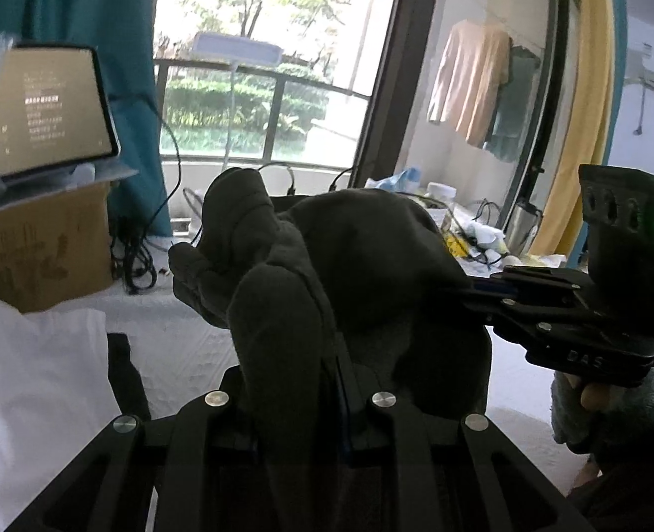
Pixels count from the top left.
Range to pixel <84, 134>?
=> ~0.228 m
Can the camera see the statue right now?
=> no
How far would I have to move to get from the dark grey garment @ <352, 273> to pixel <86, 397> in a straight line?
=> ~0.211 m
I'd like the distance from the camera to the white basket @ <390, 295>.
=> not visible
